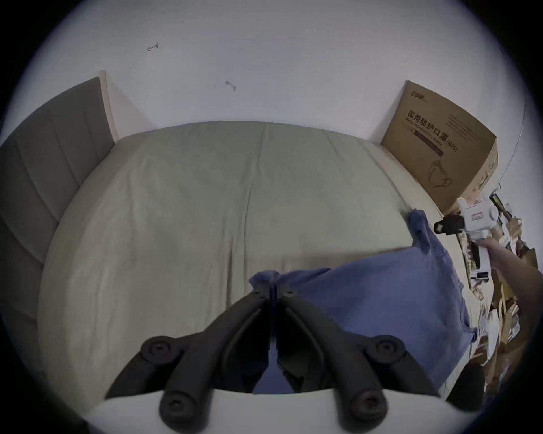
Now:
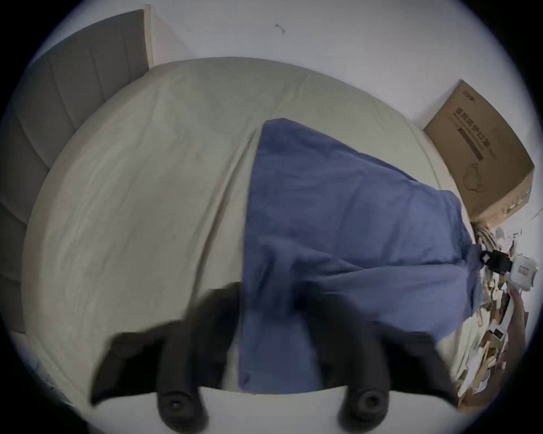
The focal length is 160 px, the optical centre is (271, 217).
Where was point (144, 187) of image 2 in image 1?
[161, 313]
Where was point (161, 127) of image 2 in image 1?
[148, 242]
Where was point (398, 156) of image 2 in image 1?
[362, 202]
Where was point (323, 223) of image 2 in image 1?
hidden
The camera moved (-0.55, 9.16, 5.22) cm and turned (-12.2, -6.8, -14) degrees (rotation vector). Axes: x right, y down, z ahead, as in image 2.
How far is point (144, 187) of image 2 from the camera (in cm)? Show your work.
Match in image 1: (161, 313)
Lens distortion: too large to triangulate
Depth ≈ 14.8 cm
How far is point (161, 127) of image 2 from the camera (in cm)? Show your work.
Match in image 1: (148, 242)
Lens distortion: too large to triangulate
Depth ≈ 19.3 cm
